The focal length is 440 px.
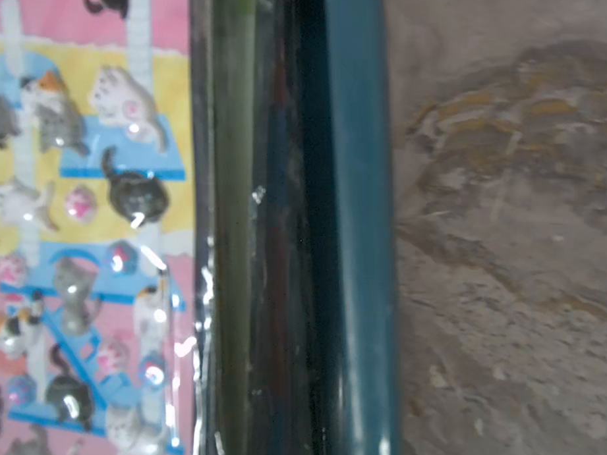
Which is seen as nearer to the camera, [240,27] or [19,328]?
[240,27]

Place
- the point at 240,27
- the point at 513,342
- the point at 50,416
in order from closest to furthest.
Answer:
the point at 240,27 → the point at 50,416 → the point at 513,342

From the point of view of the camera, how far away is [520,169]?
0.13 meters

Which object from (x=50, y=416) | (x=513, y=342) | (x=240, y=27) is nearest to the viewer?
(x=240, y=27)

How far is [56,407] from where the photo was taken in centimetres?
10.1

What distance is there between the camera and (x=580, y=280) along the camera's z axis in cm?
12.5

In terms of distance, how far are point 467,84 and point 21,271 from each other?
124 mm

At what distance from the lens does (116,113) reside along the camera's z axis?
0.281 feet

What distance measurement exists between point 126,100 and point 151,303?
3.4 cm

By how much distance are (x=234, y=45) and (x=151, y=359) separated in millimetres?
55

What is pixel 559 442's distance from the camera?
0.13 m

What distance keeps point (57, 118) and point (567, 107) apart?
132mm

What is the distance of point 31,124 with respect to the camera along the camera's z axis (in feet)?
0.31

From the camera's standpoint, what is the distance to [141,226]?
8.6 cm

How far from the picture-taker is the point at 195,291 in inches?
3.24

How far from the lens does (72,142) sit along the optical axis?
9.1cm

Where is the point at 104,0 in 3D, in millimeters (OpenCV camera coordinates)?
(-33, -37, 85)

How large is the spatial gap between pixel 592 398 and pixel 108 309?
13.5 centimetres

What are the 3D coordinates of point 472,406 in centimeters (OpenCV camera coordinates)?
(5.5, 5.4, 13.4)

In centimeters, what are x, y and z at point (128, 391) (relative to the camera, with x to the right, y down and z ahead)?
(-3.2, 2.9, 9.1)

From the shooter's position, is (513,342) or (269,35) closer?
(269,35)

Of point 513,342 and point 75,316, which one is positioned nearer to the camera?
point 75,316

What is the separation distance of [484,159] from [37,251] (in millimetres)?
117
